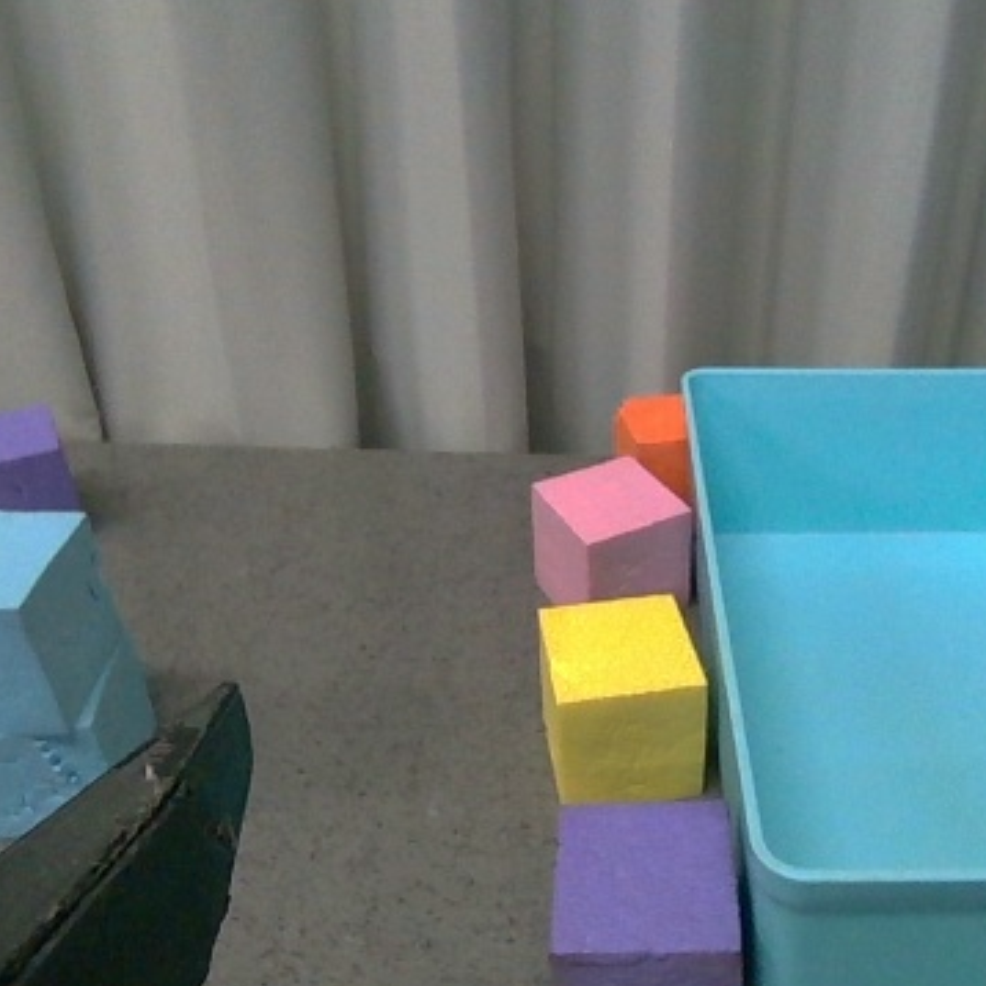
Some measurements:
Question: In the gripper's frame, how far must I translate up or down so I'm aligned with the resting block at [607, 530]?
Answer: down 8.5 inches

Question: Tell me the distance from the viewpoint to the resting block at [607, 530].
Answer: 20.5 inches

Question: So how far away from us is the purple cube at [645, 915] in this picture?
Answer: 13.3 inches

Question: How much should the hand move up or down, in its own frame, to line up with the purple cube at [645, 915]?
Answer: down 8.7 inches

